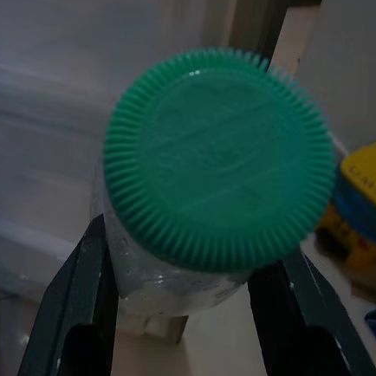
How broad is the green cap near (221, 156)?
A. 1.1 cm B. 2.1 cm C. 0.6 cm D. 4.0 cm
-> D. 4.0 cm
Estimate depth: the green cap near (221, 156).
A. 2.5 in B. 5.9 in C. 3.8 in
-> A. 2.5 in
